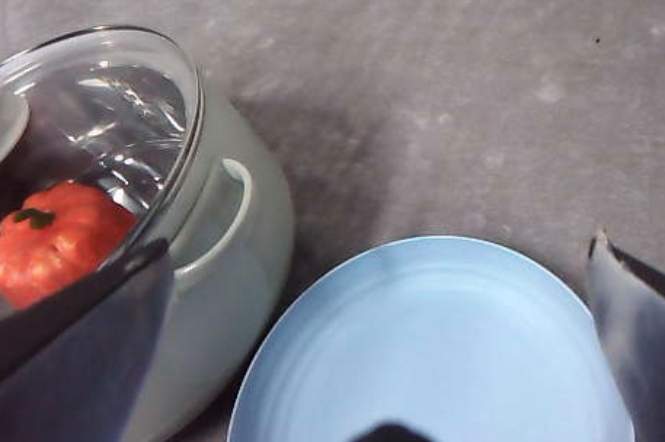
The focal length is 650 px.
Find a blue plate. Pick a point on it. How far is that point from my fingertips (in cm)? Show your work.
Where the fingertips would meet: at (380, 255), depth ≈ 13.4 cm
Blue plate: at (446, 338), depth ≈ 35.7 cm
Forward = object depth - fingertip depth = 35.7 - 13.4 = 22.3 cm
Right of the fingertips ≈ 3.5 cm
Down from the fingertips ≈ 8.8 cm
Distance = √(forward² + right² + down²) = √(22.3² + 3.5² + 8.8²) = 24.2 cm
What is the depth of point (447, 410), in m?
0.333
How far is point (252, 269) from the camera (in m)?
0.353
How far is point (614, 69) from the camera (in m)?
0.441
